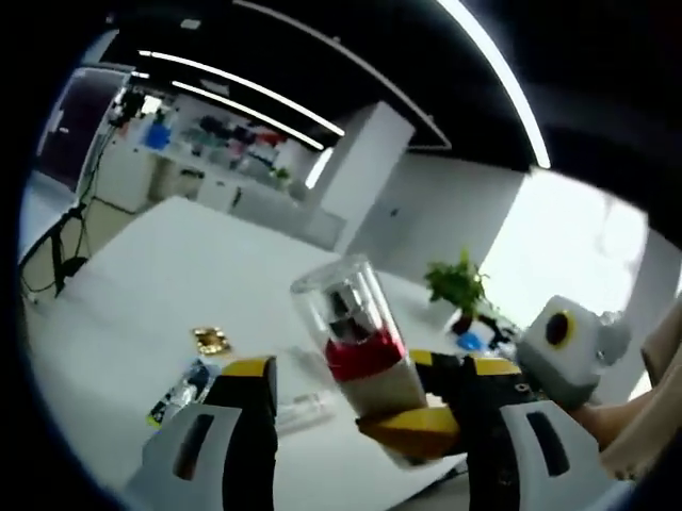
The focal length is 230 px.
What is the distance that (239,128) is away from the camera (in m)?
3.83

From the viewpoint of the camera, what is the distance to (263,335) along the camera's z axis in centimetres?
40.3

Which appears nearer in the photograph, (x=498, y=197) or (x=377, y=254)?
(x=498, y=197)

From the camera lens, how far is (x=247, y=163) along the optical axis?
4174 mm

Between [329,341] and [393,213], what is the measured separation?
352.3 cm

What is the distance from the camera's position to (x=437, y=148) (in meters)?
3.12

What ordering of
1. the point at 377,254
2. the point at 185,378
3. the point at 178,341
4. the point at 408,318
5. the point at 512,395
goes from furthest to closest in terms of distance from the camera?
the point at 377,254, the point at 408,318, the point at 178,341, the point at 185,378, the point at 512,395

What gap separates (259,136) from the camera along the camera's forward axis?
4.23m

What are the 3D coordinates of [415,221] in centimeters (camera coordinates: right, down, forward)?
(74.1, -57.5, 314.7)

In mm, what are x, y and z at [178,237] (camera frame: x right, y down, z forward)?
(-549, -72, 504)

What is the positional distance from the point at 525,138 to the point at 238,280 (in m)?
3.19

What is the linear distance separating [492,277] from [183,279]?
2.55 metres

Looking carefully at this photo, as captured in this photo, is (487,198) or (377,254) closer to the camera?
(487,198)

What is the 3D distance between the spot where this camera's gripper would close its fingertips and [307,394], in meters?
0.28

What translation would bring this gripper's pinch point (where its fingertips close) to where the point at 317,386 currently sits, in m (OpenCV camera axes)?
(-0.080, 0.172, 0.230)

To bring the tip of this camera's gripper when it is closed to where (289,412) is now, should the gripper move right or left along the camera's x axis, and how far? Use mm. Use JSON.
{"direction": "left", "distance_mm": 101}

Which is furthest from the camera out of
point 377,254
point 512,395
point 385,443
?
point 377,254

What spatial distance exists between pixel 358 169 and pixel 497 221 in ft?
5.95

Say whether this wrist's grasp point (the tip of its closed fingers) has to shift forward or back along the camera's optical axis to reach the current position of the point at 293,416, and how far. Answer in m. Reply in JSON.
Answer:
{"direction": "forward", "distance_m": 0.131}

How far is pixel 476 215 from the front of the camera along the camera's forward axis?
8.130ft

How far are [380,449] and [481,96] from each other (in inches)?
119.94

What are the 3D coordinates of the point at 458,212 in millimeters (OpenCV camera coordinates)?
(1225, -639, 2677)

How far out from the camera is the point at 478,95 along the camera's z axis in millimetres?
1842

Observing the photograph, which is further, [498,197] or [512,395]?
[498,197]

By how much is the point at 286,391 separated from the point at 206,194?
2.18m

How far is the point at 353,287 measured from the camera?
0.302ft

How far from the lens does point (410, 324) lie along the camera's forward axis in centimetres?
88.9
